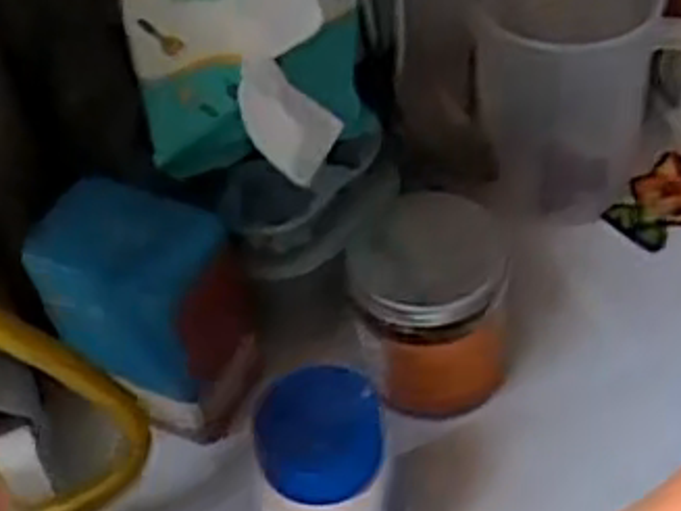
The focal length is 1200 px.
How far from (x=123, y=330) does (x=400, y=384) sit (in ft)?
0.500

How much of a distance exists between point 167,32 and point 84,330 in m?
0.166

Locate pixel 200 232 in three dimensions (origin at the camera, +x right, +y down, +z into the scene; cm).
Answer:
(-6.8, -1.1, 58.3)

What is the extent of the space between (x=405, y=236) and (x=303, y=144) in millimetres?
134

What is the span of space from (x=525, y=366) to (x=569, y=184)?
13.1cm

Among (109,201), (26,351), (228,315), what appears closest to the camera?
(26,351)

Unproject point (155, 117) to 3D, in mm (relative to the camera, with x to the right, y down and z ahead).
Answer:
(-93, -69, 599)

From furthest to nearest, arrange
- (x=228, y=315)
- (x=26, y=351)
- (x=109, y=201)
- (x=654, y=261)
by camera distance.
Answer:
(x=654, y=261), (x=228, y=315), (x=109, y=201), (x=26, y=351)

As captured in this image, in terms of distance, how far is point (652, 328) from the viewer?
69.5 centimetres

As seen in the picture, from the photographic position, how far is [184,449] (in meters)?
0.668

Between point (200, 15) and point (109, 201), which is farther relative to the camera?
point (109, 201)

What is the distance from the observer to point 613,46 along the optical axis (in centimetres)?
63.6

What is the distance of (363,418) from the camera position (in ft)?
1.713

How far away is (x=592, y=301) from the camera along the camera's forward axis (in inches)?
27.73

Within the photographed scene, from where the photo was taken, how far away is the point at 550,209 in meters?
0.741

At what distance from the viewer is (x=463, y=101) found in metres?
0.735

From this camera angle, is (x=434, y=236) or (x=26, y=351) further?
(x=434, y=236)

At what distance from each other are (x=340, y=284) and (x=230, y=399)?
9.3cm

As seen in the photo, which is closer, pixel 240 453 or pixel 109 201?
pixel 109 201

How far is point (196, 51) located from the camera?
0.551 m

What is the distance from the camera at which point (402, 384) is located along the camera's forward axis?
2.136 ft

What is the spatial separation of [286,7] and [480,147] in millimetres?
200

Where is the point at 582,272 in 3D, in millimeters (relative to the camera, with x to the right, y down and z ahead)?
(144, 10, 717)
